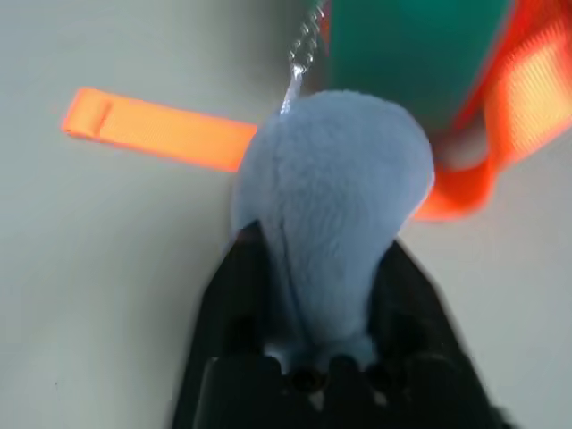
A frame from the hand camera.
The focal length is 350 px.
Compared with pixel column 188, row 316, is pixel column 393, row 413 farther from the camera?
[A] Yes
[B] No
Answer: [B] No
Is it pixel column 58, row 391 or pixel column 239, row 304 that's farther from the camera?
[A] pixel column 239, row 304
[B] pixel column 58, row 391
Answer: [B] pixel column 58, row 391
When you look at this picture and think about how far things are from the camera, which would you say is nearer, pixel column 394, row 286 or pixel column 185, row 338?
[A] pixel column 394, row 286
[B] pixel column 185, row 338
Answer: [A] pixel column 394, row 286
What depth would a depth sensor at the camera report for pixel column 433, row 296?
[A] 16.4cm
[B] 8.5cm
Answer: [B] 8.5cm
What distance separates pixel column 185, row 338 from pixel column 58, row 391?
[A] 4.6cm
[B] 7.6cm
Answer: [A] 4.6cm
